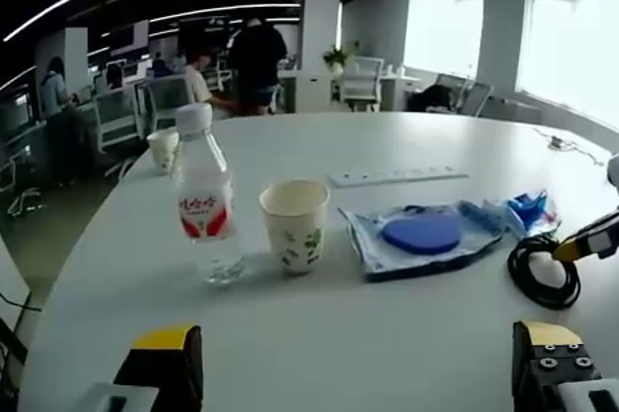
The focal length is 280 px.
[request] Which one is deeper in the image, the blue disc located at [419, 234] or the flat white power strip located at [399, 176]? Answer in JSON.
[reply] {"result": "flat white power strip"}
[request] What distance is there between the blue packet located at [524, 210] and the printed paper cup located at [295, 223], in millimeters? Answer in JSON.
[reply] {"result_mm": 358}
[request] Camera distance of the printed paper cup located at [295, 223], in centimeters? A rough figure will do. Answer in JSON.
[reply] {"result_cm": 25}
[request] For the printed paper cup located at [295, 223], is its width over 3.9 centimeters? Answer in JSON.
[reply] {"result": true}
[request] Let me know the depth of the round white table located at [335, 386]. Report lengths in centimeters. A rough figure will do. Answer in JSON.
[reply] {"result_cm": 19}
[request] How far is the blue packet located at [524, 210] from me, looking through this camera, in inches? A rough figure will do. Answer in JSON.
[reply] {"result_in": 15}
